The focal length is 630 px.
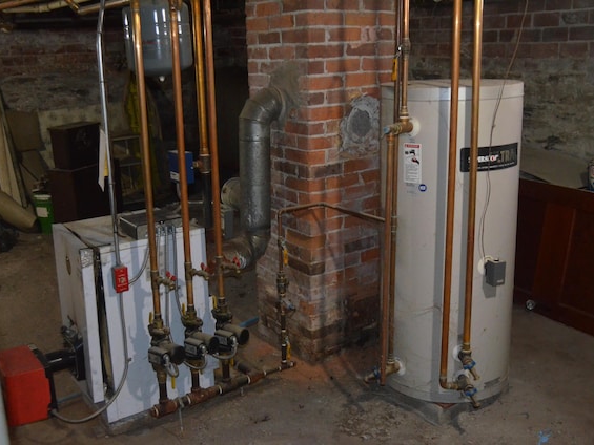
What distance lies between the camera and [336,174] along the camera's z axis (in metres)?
2.73

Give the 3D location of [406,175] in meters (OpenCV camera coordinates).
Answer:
(0.39, -0.17, 2.30)

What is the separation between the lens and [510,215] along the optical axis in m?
2.35

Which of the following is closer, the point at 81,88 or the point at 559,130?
the point at 559,130

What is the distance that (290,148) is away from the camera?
8.89 ft

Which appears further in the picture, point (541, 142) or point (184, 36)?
point (541, 142)

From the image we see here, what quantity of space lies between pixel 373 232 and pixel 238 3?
11.3 ft

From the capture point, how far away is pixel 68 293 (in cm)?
242

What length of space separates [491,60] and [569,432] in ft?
7.65

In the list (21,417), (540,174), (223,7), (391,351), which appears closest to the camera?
(21,417)

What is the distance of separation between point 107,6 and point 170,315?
3.85ft

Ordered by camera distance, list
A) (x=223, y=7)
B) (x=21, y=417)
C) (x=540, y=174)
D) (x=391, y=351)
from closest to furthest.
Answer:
(x=21, y=417) < (x=391, y=351) < (x=540, y=174) < (x=223, y=7)

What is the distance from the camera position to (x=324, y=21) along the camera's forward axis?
8.24 feet

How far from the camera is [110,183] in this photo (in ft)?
6.89

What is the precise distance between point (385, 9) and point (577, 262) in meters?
1.56

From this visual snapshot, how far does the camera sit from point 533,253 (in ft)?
11.0

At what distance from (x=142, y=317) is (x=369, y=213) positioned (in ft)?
3.73

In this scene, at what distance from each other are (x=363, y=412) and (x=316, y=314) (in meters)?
0.51

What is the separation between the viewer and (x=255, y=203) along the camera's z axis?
2.73 m

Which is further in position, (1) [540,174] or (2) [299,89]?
(1) [540,174]

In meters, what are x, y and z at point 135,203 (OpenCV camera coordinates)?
(-1.44, -0.17, 5.61)

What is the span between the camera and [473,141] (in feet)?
6.87

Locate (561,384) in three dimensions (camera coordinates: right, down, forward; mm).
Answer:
(1102, 676, 2664)
